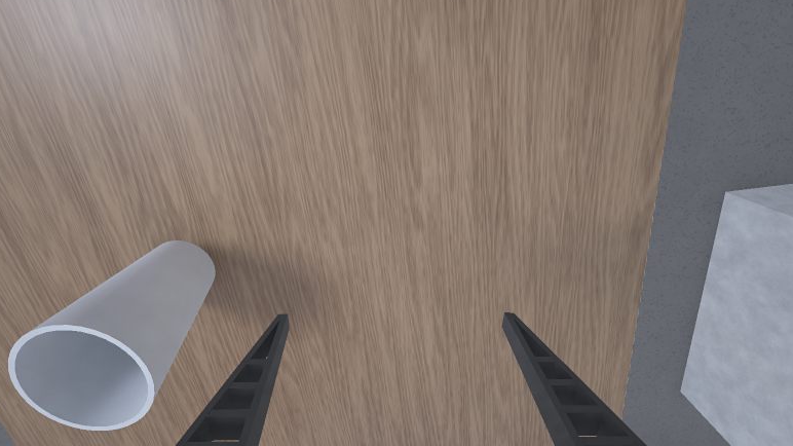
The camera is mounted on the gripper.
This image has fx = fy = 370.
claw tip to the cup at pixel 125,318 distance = 14 cm
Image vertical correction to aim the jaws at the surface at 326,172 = Up
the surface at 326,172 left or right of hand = Left
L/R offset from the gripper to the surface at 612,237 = Right 17 cm
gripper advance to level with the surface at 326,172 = 13 cm
